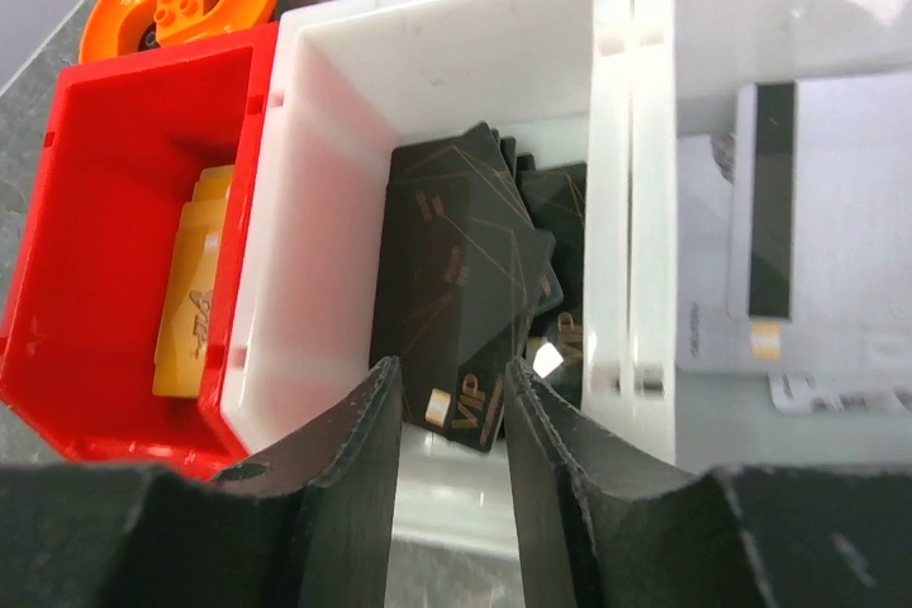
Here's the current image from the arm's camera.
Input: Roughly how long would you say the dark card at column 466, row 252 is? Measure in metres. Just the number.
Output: 0.127
